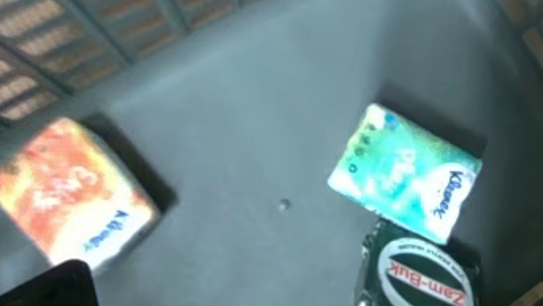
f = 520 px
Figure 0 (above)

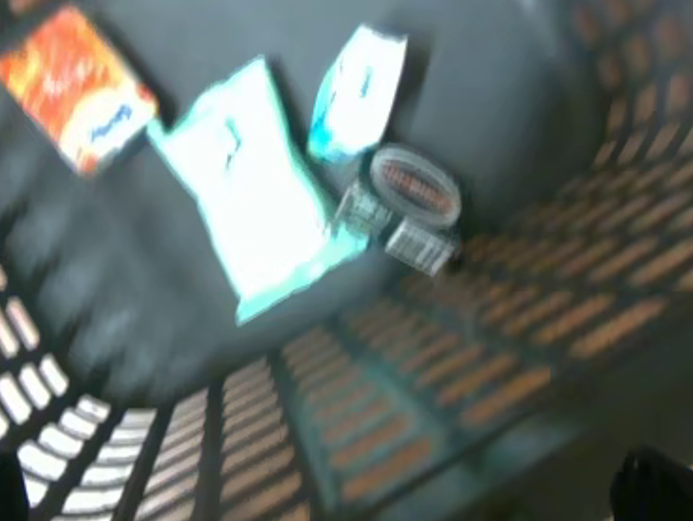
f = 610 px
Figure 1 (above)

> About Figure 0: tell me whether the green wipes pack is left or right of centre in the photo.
Right
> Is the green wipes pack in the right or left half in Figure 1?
Left
